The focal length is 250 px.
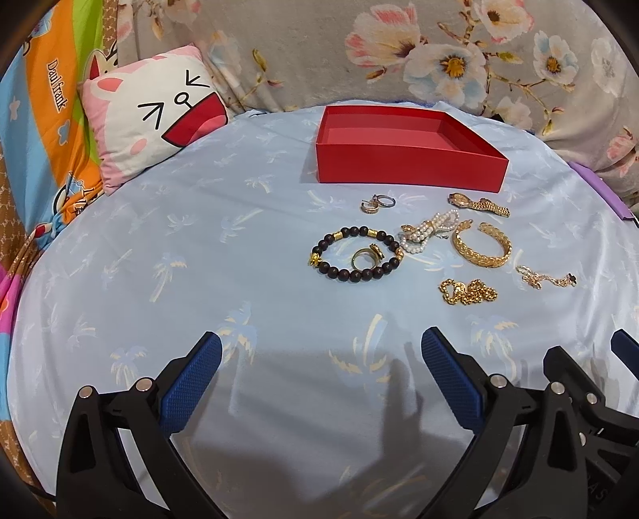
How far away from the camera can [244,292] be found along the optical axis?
0.171m

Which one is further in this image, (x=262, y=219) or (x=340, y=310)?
(x=262, y=219)

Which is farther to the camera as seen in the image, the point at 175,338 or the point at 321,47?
the point at 321,47

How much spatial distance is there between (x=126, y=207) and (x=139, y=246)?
0.152 metres

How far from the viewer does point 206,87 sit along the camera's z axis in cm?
44.8

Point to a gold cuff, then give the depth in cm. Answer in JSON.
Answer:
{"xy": [481, 250], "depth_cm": 18.5}

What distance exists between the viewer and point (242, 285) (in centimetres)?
17.7

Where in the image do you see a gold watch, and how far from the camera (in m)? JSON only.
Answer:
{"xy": [477, 205], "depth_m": 0.231}

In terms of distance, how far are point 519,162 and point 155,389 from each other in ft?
1.848

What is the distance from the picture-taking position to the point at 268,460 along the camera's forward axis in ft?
0.300

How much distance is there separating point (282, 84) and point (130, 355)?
2.140 ft

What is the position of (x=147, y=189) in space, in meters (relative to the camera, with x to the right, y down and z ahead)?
(-0.296, -0.119, 0.333)

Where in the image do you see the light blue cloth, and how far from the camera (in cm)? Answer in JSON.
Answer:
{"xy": [168, 256], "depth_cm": 20.6}

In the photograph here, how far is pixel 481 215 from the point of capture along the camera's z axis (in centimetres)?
22.3

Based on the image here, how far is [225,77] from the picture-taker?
0.505m

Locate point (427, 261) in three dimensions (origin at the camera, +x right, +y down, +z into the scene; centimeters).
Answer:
(8.4, 0.2, 18.0)

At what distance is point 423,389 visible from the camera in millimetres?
113

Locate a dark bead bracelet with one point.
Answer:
[343, 274]

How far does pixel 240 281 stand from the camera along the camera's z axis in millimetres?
179

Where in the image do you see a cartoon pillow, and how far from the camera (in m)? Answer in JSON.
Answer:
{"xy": [152, 116], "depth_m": 0.368}

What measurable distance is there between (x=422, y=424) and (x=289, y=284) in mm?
127

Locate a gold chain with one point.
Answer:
(467, 292)

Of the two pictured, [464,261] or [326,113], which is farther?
[326,113]
